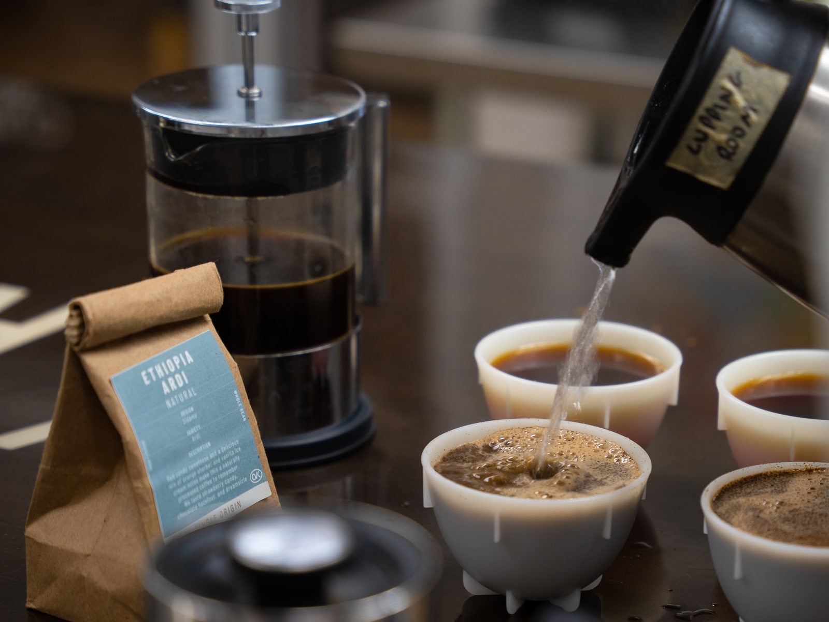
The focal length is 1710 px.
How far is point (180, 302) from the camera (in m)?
0.707
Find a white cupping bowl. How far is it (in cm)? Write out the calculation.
Pixel: (530, 525)
Edge pixels: (424, 505), (624, 540)
Apparent span = √((624 - 424)² + (540 - 505)²) = 203 px
Physical span ≈ 8.2 cm
Distance = focal length · physical span / apparent span = 1710 · 8.2 / 203 = 69.1 cm
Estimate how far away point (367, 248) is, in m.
0.917
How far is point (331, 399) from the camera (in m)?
0.846
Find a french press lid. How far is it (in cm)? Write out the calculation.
Pixel: (248, 129)
Edge pixels: (144, 129), (352, 131)
Apparent span = √((352 - 144)² + (131 - 129)²) = 208 px
Physical span ≈ 9.6 cm
Distance = focal length · physical span / apparent span = 1710 · 9.6 / 208 = 78.9 cm
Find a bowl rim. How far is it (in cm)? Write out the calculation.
Pixel: (545, 503)
Edge pixels: (420, 461), (651, 464)
Apparent span = √((651 - 420)² + (464 - 461)²) = 231 px
Physical span ≈ 9.6 cm
Distance = focal length · physical span / apparent span = 1710 · 9.6 / 231 = 71.1 cm
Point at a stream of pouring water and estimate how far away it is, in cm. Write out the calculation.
Pixel: (578, 363)
Edge pixels: (540, 475), (609, 266)
Apparent span = √((609 - 540)² + (475 - 266)²) = 220 px
Physical span ≈ 10.2 cm
Distance = focal length · physical span / apparent span = 1710 · 10.2 / 220 = 79.3 cm
